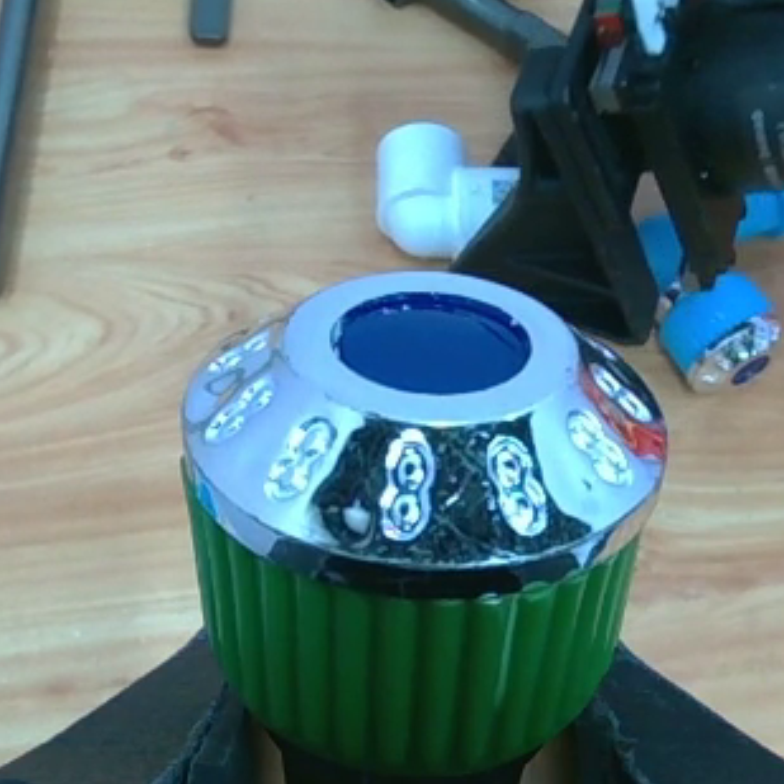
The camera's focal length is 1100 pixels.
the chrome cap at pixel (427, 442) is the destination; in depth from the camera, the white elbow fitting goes closer
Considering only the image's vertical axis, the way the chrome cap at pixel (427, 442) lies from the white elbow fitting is down.
